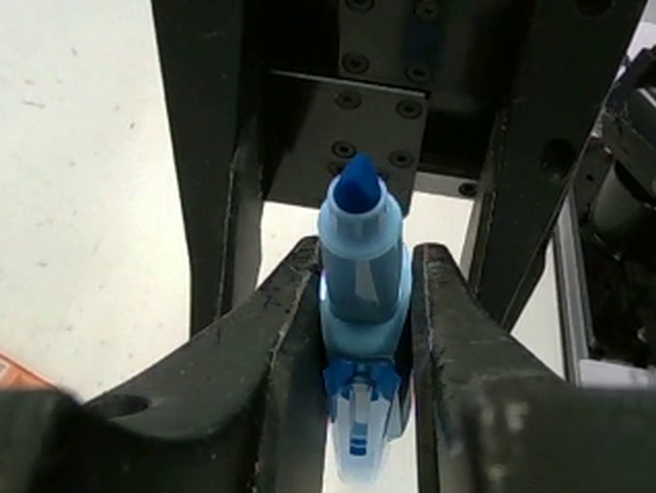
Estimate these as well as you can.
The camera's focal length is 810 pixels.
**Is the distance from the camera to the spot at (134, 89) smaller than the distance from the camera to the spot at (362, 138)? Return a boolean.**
false

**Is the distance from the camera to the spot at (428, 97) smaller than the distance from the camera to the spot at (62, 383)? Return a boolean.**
true

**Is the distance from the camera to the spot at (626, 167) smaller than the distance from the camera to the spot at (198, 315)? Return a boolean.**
false

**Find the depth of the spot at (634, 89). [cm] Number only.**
45.5

